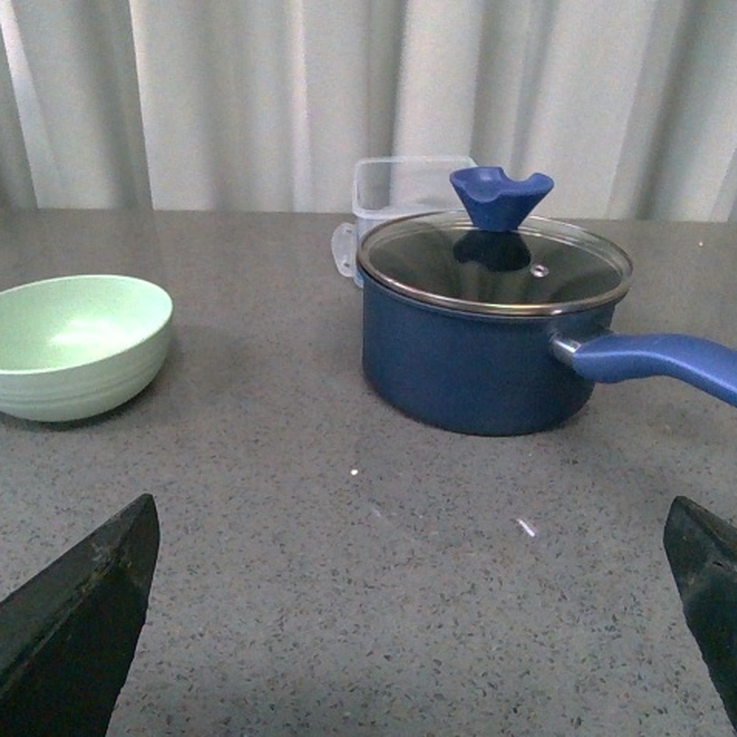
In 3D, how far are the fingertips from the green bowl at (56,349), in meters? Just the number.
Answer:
0.400
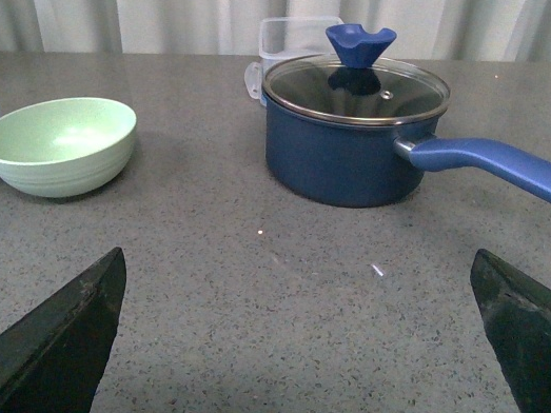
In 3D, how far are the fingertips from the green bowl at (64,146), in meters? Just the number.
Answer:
0.400
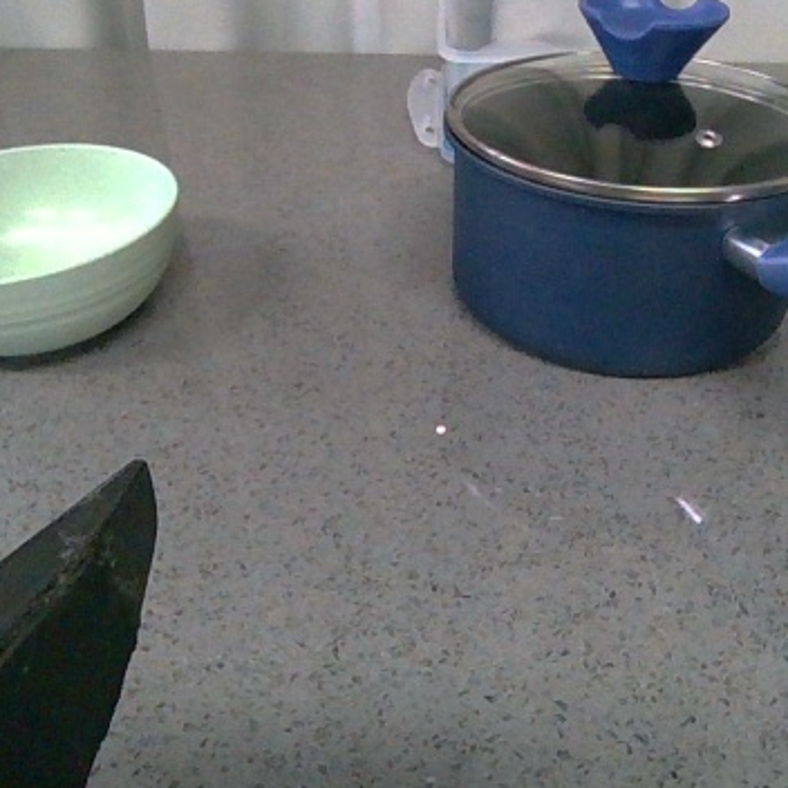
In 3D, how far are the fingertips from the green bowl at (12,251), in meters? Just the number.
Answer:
0.400
